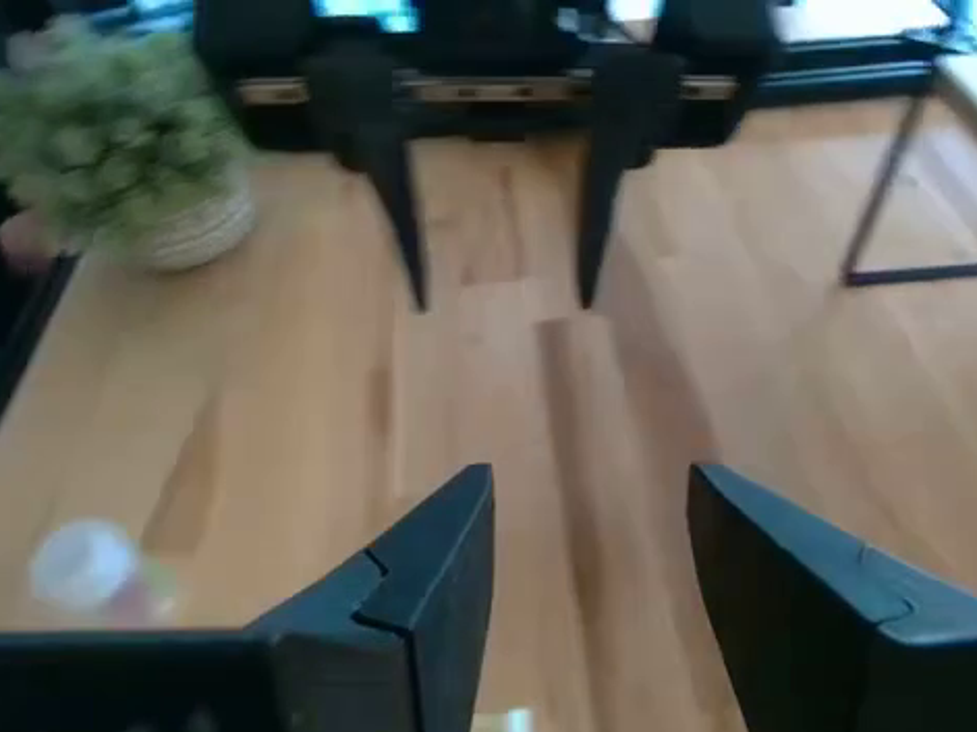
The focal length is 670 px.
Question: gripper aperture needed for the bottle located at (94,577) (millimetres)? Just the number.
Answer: 37

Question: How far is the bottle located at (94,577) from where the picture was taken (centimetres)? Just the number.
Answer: 26.6

